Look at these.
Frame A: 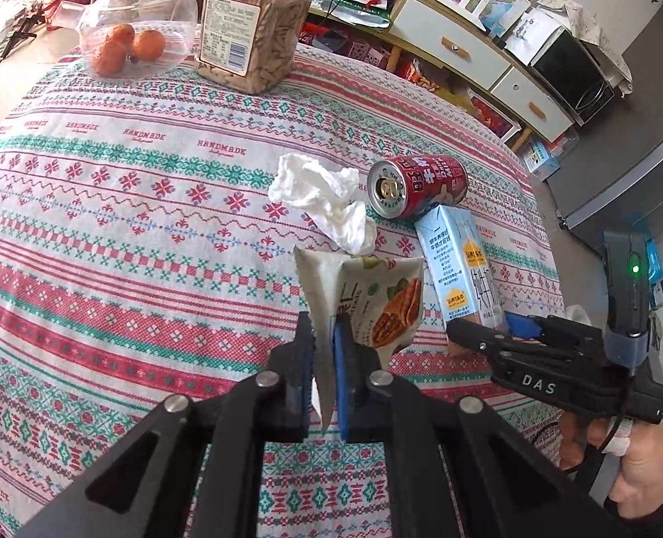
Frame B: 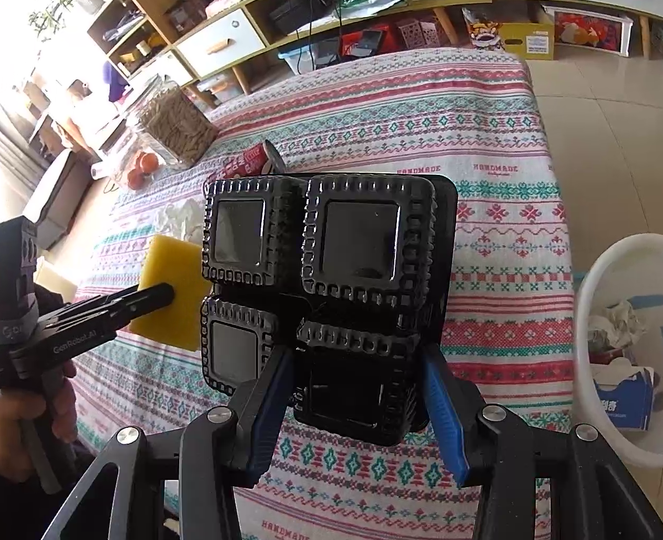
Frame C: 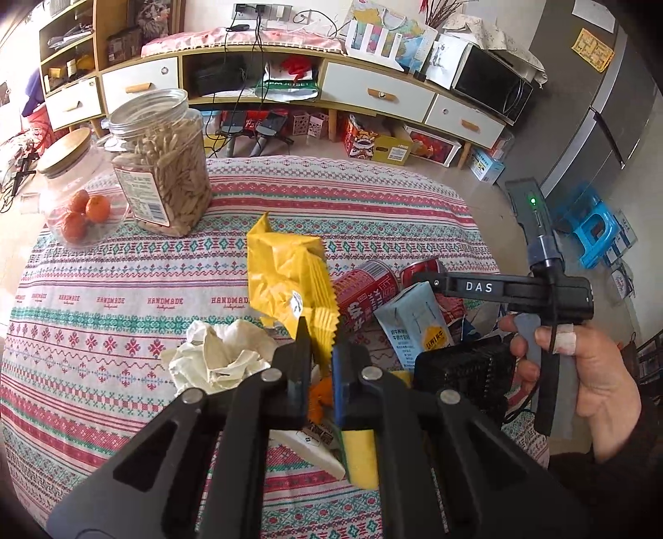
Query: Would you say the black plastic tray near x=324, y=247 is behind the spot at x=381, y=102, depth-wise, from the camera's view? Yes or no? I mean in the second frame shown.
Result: no
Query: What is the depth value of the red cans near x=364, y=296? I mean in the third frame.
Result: 21.8 cm
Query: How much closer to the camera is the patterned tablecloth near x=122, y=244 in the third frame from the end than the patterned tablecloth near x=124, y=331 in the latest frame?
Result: 3.5 cm
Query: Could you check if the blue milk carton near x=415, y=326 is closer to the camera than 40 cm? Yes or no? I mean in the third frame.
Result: yes
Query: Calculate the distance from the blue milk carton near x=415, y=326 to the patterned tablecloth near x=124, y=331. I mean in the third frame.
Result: 26.8 cm
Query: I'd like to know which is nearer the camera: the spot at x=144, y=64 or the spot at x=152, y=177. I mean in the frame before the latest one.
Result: the spot at x=152, y=177
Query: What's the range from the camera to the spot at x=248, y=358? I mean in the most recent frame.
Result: 14.9 cm
